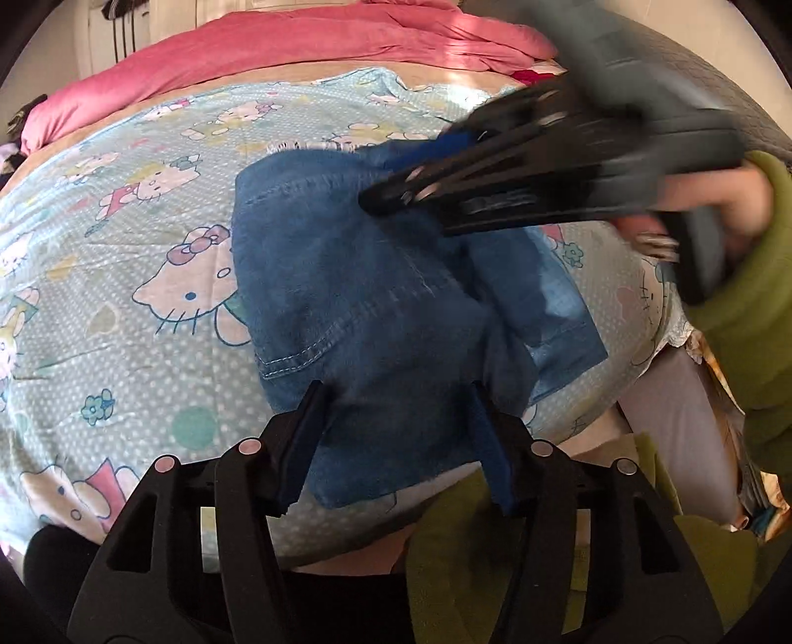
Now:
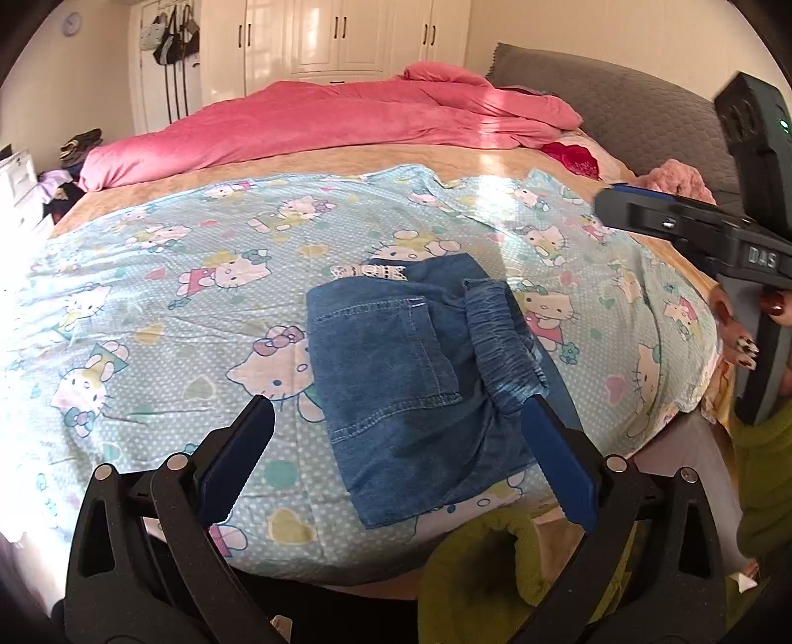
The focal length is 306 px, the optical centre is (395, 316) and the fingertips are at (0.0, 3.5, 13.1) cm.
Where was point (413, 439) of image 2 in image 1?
[387, 365]
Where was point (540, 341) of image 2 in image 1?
[539, 236]
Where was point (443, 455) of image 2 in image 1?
[437, 391]
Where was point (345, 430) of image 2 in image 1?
[291, 360]
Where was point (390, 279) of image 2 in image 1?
[344, 153]
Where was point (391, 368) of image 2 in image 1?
[348, 261]
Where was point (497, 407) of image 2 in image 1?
[506, 321]
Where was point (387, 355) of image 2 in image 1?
[343, 243]
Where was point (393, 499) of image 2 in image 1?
[363, 464]
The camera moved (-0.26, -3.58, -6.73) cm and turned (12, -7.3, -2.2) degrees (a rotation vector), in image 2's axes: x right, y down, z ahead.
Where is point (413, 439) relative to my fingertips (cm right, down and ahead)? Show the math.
In image 1: (387, 365)
Lens distortion: too large to triangulate
Estimated depth ≈ 16.5 cm
Right of the camera ≈ 1.0 cm
Down from the camera ≈ 7.1 cm
From the fingertips = (right, down, depth) - fingertips = (1.0, 7.1, 16.5) - (0.0, 3.5, 13.1) = (1.0, 3.6, 3.4) cm
Between the fingers? no
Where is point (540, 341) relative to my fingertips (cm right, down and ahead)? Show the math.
In image 1: (539, 236)
Lens distortion: large, but it mostly cancels out here
Corrected for the turn = (539, 236) rotated by (-12, 7.3, 2.2) degrees = (586, 305)
Disparity in x = 586 - 540 = 46 px
Pixels from centre = 586 - 395 = 191 px
Depth = (focal length * move right - pixels from centre * move ahead) / disparity = (306 * (-0.26) - 191 * (-6.73)) / 46 = (-79.56 - (-1285.43)) / 46 = 1205.87 / 46 = 26.2 cm
Right of the camera ≈ 13.5 cm
Down from the camera ≈ 2.3 cm
From the fingertips = (right, down, depth) - fingertips = (13.5, 2.3, 26.2) - (0.0, 3.5, 13.1) = (13.5, -1.2, 13.1) cm
Between the fingers? no
